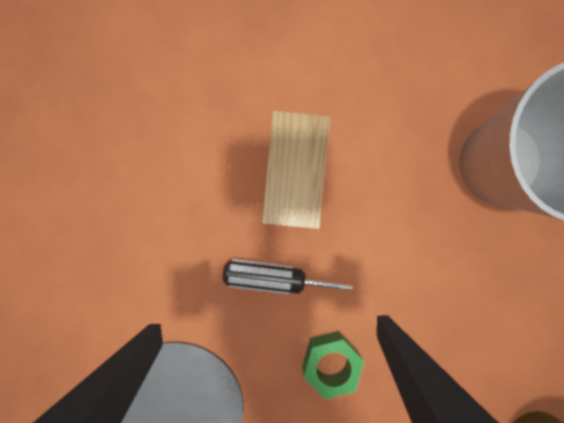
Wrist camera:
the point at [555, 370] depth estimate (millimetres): 278
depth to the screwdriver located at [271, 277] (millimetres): 258
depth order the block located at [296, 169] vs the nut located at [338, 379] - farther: nut
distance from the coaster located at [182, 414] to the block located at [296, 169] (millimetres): 200
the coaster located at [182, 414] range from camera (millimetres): 272
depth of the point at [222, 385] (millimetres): 273
